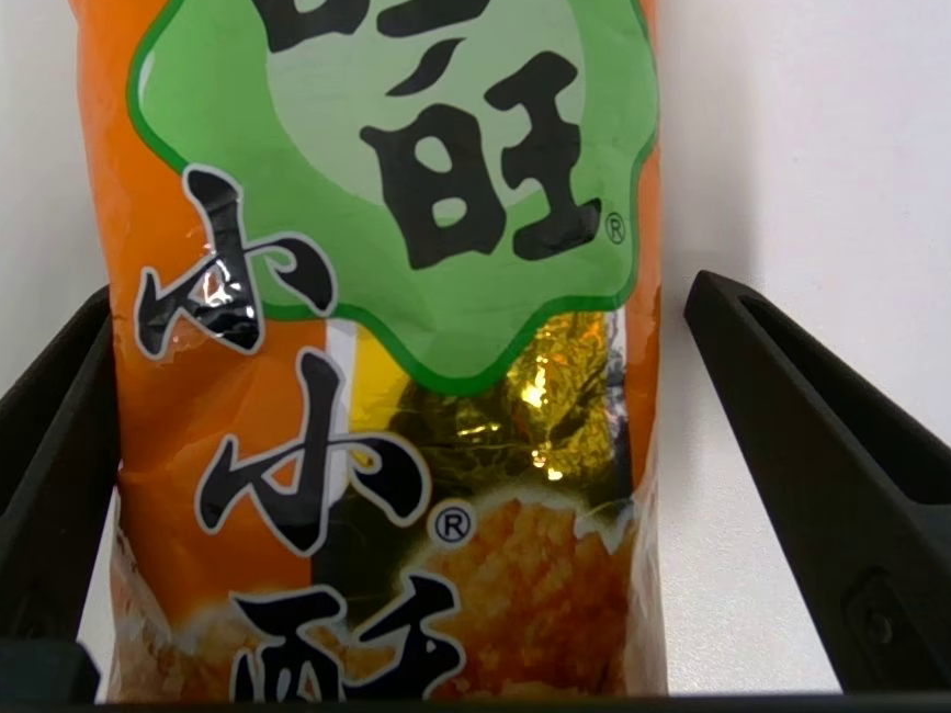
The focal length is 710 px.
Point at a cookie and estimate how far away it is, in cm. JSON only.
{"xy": [377, 307], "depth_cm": 8.4}
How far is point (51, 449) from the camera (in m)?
0.08
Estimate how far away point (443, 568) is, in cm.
8.2
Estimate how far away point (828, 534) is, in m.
0.08
